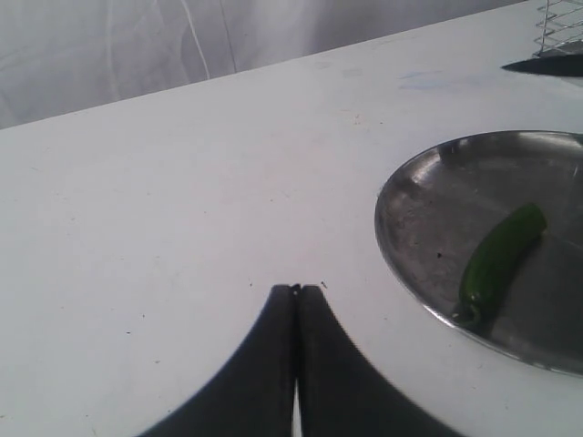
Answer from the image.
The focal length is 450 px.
[request] check: width of the vegetable at (488, 272) < 1.5 centimetres?
[reply] nope
[request] which is deeper the vegetable at (488, 272) or the steel plate at (440, 204)
[reply] the steel plate
